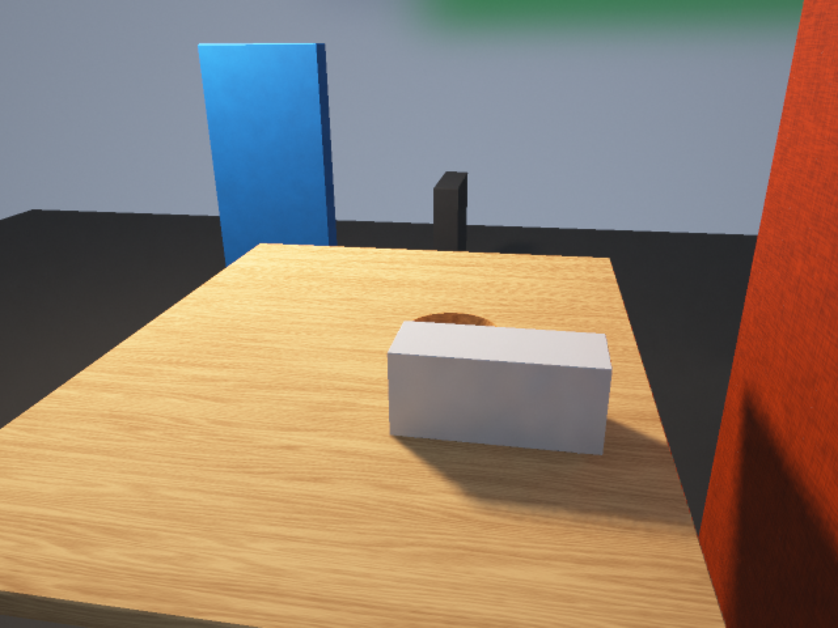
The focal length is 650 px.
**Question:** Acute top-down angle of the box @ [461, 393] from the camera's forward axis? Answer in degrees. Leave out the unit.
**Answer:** 79

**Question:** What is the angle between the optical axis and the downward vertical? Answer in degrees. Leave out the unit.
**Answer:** 67

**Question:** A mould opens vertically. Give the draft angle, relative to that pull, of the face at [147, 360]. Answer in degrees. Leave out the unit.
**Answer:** 90

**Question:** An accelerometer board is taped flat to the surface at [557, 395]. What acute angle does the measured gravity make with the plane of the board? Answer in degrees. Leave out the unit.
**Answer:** 0

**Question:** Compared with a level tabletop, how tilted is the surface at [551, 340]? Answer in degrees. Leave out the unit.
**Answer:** 0

